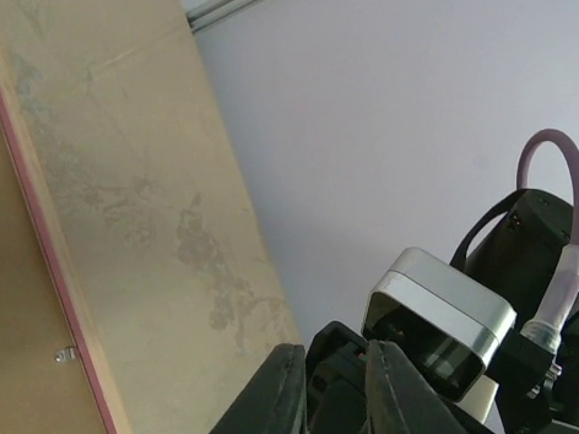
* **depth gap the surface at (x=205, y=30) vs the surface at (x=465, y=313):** 70 cm
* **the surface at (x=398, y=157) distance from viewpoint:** 75 cm
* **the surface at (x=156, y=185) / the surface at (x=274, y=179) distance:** 30 cm
